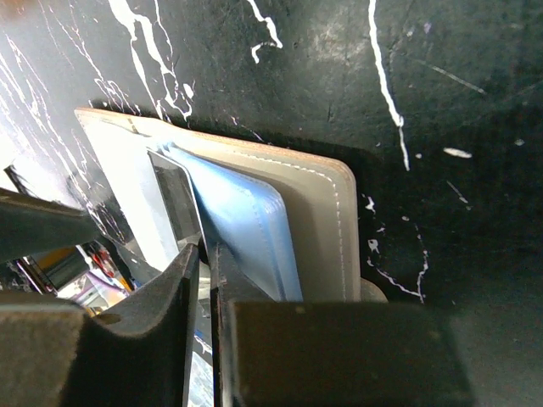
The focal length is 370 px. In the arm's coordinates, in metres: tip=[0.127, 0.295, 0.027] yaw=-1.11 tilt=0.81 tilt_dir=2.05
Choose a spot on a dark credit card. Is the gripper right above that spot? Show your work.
Dark credit card: pixel (170, 191)
Where the gripper would land: (205, 249)
Offset right in the picture ≈ -0.026 m
Offset up in the picture ≈ 0.012 m
Picture right, in the arm's axes = (cos(yaw), sin(yaw)) = (cos(-1.11), sin(-1.11)) = (0.445, -0.896)
Picture up, in the arm's axes = (-sin(yaw), cos(yaw)) = (0.896, 0.445)
Move = offset right × picture right + offset up × picture up = -0.026 × (0.445, -0.896) + 0.012 × (0.896, 0.445) = (-0.001, 0.029) m
New position = tip + move = (0.127, 0.295) + (-0.001, 0.029) = (0.126, 0.324) m
Distance to move = √((-0.001)² + 0.029²) = 0.029 m
Lined up (within 0.02 m)? 0.029 ≥ 0.02, so no
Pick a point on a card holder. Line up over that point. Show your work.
Card holder: pixel (325, 195)
Where the gripper would land: (205, 249)
Offset right in the picture ≈ 0.037 m
Offset up in the picture ≈ 0.056 m
Picture right, in the arm's axes = (cos(yaw), sin(yaw)) = (cos(-1.11), sin(-1.11)) = (0.445, -0.896)
Picture up, in the arm's axes = (-sin(yaw), cos(yaw)) = (0.896, 0.445)
Move = offset right × picture right + offset up × picture up = 0.037 × (0.445, -0.896) + 0.056 × (0.896, 0.445) = (0.067, -0.008) m
New position = tip + move = (0.127, 0.295) + (0.067, -0.008) = (0.194, 0.287) m
Distance to move = √(0.067² + (-0.008)²) = 0.067 m
Lined up to begin with (within 0.02 m)? 0.067 ≥ 0.02, so no
